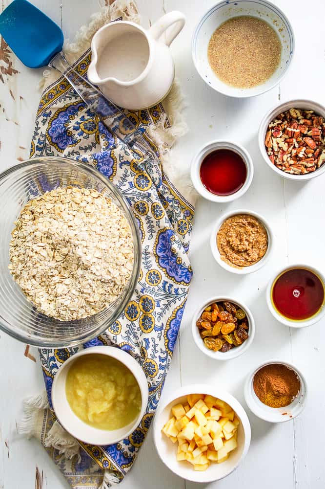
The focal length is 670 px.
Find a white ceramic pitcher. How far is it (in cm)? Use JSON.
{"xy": [134, 61], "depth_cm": 79.0}
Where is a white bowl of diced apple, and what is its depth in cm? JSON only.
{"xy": [202, 433], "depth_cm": 75.9}
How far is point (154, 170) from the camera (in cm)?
79.5
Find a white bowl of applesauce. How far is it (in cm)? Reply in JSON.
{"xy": [99, 395], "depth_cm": 77.4}
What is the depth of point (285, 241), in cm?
81.2
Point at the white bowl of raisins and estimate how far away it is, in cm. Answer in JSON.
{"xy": [223, 328], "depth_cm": 78.1}
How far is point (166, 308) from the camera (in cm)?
80.0
